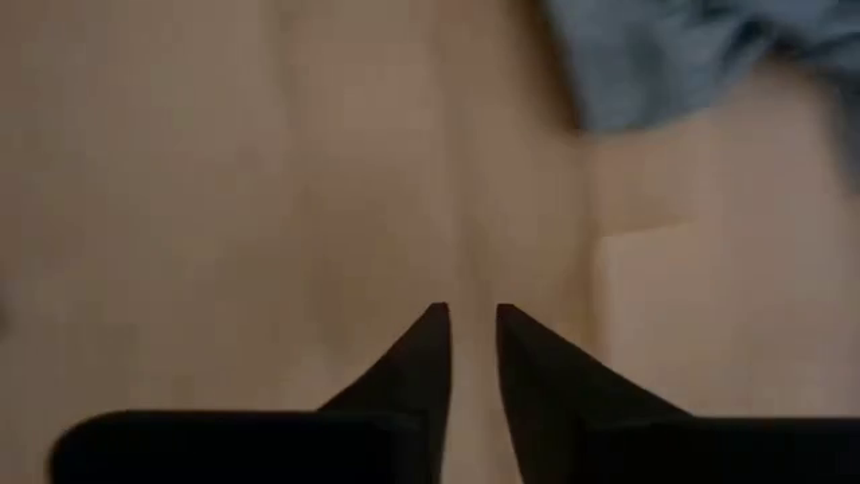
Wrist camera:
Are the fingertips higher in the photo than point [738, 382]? Yep
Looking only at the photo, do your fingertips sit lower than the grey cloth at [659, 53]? Yep
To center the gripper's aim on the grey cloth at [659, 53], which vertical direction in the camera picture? up
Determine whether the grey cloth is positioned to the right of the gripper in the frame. Yep
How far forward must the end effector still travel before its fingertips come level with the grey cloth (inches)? 2.1
